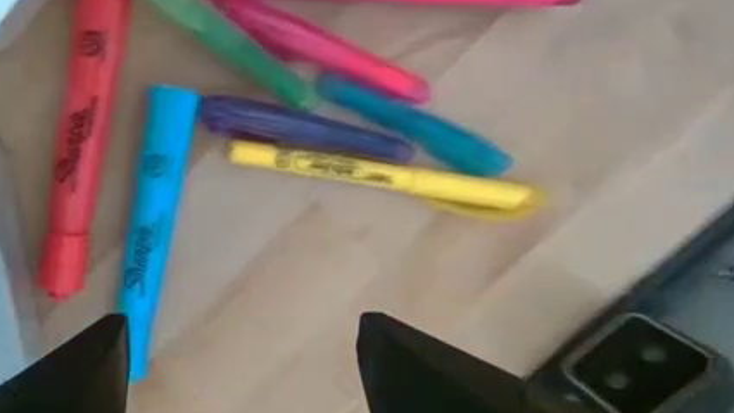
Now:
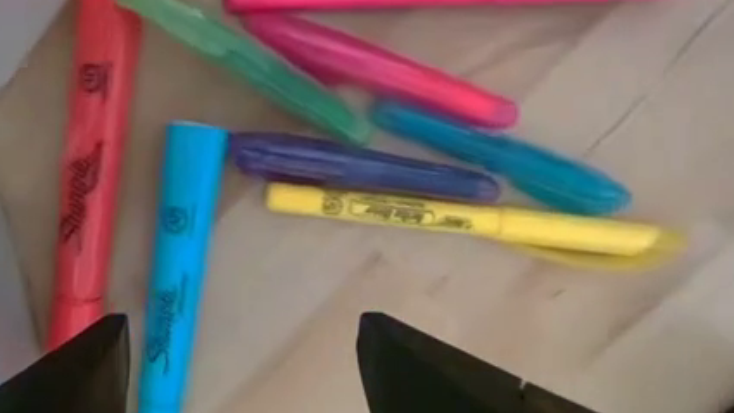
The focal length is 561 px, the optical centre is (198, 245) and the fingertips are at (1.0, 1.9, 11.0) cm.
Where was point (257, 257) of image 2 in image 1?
[220, 202]
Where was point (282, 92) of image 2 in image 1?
[248, 64]
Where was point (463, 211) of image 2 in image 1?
[385, 169]
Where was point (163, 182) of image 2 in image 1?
[145, 134]
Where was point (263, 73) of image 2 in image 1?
[234, 48]
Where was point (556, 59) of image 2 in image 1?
[462, 50]
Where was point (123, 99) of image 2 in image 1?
[115, 62]
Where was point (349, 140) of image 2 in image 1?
[299, 107]
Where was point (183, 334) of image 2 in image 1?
[157, 264]
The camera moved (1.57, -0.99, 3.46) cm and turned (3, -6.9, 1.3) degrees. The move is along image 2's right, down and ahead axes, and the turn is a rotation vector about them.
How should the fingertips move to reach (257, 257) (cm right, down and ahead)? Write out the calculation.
Match in image 1: (220, 202)
Lens distortion: small
With the camera's turn undone = (220, 202) rotated by (-3, 6.9, -1.3) degrees = (288, 230)
Shift in x = 288 - 257 = 31 px
Pixels from centre = 288 - 198 = 90 px
Depth = (focal length * move right - pixels from centre * move ahead) / shift = (561 * 1.57 - 90 * 3.46) / 31 = (880.77 - 311.4) / 31 = 569.37 / 31 = 18.4 cm
Right of the camera = (x - centre x) * depth / focal length = (257 - 198) * 18.4 / 561 = 1.9 cm
Down from the camera = (y - centre y) * depth / focal length = (257 - 245) * 18.4 / 561 = 0.4 cm
From the fingertips = (right, down, depth) - fingertips = (1.9, 0.4, 18.4) - (1.0, 1.9, 11.0) = (0.9, -1.5, 7.4) cm
Between the fingers? no
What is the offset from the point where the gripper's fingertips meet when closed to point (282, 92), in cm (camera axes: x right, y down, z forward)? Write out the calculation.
Match in image 1: (248, 64)
Lens distortion: small
With the camera's turn undone = (248, 64) rotated by (-3, 6.9, -1.3) degrees = (312, 91)
Shift in x = 312 - 282 = 30 px
Pixels from centre = 312 - 198 = 114 px
Depth = (focal length * move right - pixels from centre * move ahead) / shift = (561 * 1.57 - 114 * 3.46) / 30 = (880.77 - 394.44) / 30 = 486.33 / 30 = 16.2 cm
Right of the camera = (x - centre x) * depth / focal length = (282 - 198) * 16.2 / 561 = 2.4 cm
Down from the camera = (y - centre y) * depth / focal length = (92 - 245) * 16.2 / 561 = -4.4 cm
From the fingertips = (right, down, depth) - fingertips = (2.4, -4.4, 16.2) - (1.0, 1.9, 11.0) = (1.4, -6.3, 5.2) cm
Between the fingers? no
